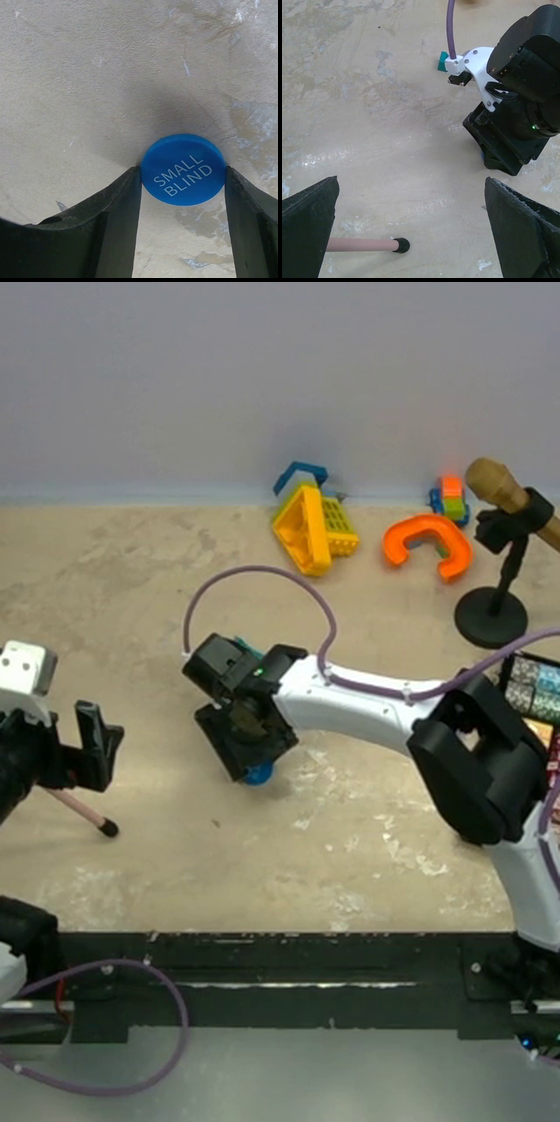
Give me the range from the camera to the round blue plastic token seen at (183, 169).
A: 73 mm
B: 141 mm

B: 141 mm

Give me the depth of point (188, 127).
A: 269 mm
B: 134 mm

B: 134 mm

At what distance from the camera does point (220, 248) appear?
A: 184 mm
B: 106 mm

A: 184 mm

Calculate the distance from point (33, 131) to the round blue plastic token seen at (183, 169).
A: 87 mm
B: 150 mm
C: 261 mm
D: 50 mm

A: 87 mm

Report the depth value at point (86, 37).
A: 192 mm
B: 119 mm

B: 119 mm

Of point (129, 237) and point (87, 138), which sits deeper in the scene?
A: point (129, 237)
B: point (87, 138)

B: point (87, 138)

